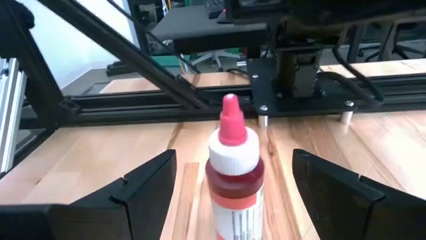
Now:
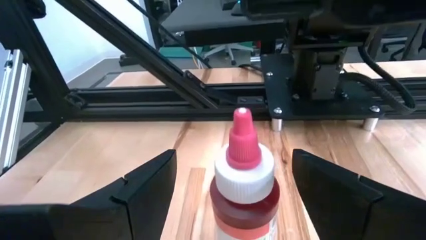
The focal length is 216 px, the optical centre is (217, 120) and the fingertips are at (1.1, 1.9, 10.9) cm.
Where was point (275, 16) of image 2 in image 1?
[255, 20]
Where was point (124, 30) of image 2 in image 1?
[119, 38]
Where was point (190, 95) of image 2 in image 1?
[182, 97]
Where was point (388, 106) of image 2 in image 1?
[361, 101]
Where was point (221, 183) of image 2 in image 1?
[215, 160]
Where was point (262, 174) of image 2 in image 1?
[249, 149]
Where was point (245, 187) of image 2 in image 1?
[235, 161]
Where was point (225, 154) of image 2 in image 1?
[217, 134]
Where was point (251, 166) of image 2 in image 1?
[239, 143]
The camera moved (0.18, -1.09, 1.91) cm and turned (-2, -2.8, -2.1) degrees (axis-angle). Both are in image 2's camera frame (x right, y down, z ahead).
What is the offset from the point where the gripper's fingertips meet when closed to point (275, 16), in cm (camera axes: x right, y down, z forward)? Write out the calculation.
In image 1: (255, 20)
Lens distortion: small
With the camera's turn undone = (255, 20) rotated by (2, 2.8, 2.1) degrees = (271, 11)
Parallax in y = 11 − 16 = -5 px, too small to triangulate
Depth ≈ 9.4 cm
Right of the camera = (x − centre x) × depth ÷ focal length = (275 − 217) × 9.4 ÷ 216 = 2.5 cm
Down from the camera = (y − centre y) × depth ÷ focal length = (16 − 120) × 9.4 ÷ 216 = -4.5 cm
From the fingertips = (right, down, depth) − fingertips = (2.5, -4.5, 9.4) − (1.1, 1.9, 10.9) = (1.4, -6.4, -1.5) cm
If I closed now, would that point be between the fingertips? no
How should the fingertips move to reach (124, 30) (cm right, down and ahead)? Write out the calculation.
In image 1: (119, 38)
Lens distortion: small
With the camera's turn undone = (119, 38) rotated by (2, 2.8, 2.1) degrees = (133, 28)
Parallax in x = 133 − 124 = 9 px, too small to triangulate
Depth ≈ 24.6 cm
Right of the camera = (x − centre x) × depth ÷ focal length = (124 − 217) × 24.6 ÷ 216 = -10.6 cm
Down from the camera = (y − centre y) × depth ÷ focal length = (30 − 120) × 24.6 ÷ 216 = -10.2 cm
From the fingertips = (right, down, depth) − fingertips = (-10.6, -10.2, 24.6) − (1.1, 1.9, 10.9) = (-11.7, -12.1, 13.7) cm
If I closed now, would that point be between the fingertips? no
